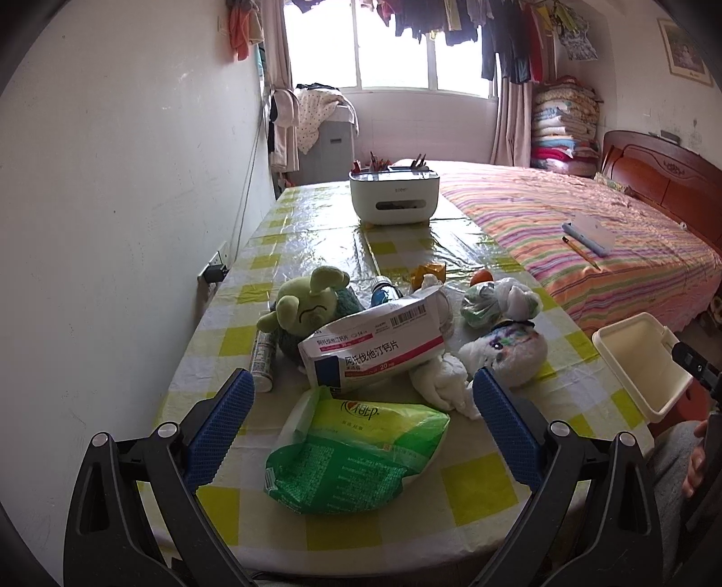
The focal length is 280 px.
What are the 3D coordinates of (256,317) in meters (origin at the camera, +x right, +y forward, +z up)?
(-0.153, 0.380, -0.030)

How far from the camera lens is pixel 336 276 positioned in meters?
0.236

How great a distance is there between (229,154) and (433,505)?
1.228 m

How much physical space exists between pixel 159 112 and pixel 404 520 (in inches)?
34.69

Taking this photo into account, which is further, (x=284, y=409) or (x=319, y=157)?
(x=319, y=157)

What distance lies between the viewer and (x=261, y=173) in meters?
1.395

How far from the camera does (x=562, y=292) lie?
41.9 cm

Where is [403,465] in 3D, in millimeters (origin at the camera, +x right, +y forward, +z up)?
(28, 163, -115)

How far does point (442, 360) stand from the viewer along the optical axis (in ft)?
0.851

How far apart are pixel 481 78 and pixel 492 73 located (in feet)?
0.502

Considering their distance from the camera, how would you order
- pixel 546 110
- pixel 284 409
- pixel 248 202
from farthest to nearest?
1. pixel 546 110
2. pixel 248 202
3. pixel 284 409

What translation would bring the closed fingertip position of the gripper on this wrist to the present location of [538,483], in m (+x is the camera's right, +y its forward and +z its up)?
(0.048, -0.079, -0.016)

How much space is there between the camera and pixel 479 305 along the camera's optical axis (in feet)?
1.034

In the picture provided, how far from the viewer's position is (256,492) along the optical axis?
18.0 centimetres

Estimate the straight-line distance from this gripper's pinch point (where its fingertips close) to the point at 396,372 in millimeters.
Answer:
130

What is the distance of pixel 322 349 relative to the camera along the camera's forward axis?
0.709ft

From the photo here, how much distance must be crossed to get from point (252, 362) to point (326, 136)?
6.929ft

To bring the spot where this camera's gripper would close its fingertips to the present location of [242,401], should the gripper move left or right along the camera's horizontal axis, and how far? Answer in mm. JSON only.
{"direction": "left", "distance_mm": 47}

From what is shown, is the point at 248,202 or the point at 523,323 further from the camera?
the point at 248,202

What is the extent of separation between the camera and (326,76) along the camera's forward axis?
2052mm

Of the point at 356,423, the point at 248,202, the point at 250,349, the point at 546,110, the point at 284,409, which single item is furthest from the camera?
the point at 546,110

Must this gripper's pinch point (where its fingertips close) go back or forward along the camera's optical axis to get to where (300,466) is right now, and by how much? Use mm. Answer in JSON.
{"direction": "forward", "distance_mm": 44}

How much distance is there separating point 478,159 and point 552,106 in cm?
109.6

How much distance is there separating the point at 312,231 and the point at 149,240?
39.6 centimetres

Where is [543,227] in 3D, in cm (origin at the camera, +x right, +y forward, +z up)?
(47.5, 60.2, 18.1)

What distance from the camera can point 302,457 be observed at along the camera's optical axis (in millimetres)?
182

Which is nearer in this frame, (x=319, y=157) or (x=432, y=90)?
(x=319, y=157)
